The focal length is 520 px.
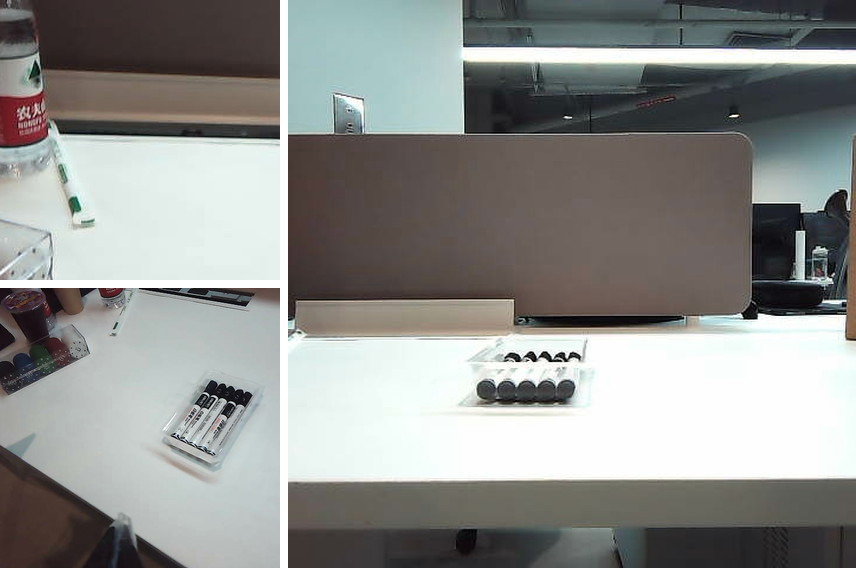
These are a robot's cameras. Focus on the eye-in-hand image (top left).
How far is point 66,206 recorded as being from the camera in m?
0.501

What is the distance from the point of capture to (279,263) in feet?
1.334

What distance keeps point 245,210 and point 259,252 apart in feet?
0.223

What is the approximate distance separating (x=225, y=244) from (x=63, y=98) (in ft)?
1.246

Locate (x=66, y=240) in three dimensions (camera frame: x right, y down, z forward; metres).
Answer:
(-0.059, 0.084, 0.448)

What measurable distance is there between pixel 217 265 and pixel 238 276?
0.067ft

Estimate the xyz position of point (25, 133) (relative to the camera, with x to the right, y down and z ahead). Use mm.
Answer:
(-110, -7, 541)

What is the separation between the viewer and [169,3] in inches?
27.73

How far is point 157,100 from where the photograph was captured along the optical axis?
73.0 cm

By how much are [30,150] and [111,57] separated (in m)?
0.241

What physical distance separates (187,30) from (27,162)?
0.974ft

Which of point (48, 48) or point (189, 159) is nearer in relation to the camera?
point (189, 159)

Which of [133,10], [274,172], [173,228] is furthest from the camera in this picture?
[133,10]

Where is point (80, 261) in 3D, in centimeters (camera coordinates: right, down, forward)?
(-4.6, 9.5, 42.1)

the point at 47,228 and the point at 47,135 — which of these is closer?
the point at 47,228

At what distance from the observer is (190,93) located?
2.372 ft

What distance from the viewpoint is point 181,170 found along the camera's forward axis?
1.858 feet

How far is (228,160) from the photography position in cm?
59.1

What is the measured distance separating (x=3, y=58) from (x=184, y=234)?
0.763 ft

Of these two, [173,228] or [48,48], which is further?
[48,48]

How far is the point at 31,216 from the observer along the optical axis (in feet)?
1.590

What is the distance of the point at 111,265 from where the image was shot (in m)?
0.412

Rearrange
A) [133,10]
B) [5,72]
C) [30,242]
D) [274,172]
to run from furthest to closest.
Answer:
[133,10] → [274,172] → [5,72] → [30,242]
